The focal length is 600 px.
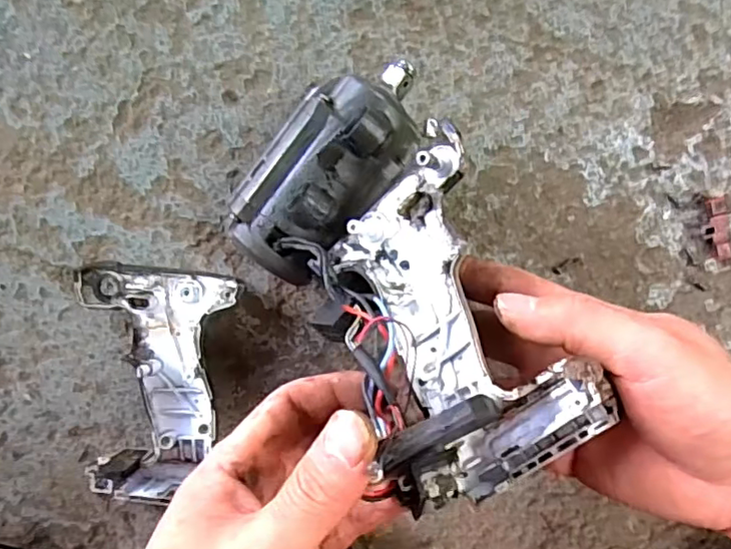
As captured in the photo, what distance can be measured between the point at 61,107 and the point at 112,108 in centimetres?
3.1

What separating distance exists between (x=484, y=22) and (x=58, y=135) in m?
0.274

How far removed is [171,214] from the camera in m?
0.379

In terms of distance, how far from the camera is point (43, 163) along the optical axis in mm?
376

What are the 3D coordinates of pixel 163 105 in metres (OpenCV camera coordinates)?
(-0.126, -0.105, 0.374)

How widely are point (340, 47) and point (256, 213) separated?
12.5 centimetres

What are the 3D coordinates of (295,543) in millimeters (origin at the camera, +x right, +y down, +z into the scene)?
(-24, 93, 207)

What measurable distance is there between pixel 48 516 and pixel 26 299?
148 mm

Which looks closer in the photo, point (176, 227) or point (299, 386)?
point (299, 386)

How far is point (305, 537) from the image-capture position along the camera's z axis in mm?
208

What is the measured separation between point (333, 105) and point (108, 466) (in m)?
0.247

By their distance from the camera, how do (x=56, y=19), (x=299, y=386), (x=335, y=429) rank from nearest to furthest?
(x=335, y=429)
(x=299, y=386)
(x=56, y=19)

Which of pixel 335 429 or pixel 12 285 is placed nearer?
pixel 335 429

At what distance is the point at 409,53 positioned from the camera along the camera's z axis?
369 millimetres

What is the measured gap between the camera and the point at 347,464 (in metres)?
0.210

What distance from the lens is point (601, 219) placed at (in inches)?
14.98

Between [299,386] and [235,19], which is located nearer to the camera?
[299,386]

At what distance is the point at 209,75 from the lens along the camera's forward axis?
372 millimetres

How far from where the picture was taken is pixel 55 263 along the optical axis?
384 mm

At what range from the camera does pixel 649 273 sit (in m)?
0.384

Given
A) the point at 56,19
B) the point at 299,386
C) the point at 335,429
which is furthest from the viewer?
the point at 56,19

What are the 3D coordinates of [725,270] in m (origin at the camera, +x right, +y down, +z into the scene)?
(0.230, -0.002, 0.383)

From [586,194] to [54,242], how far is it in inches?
13.38
